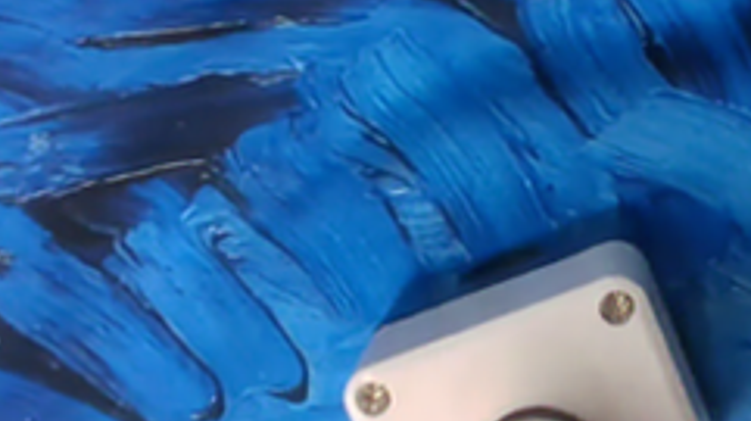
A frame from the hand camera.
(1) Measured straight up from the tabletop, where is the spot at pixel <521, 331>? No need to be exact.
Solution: It's 3 inches up.
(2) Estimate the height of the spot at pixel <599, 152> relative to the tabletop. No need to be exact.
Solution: Its height is 0 inches.
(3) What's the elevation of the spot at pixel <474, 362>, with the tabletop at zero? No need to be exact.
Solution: It's 3 inches up.
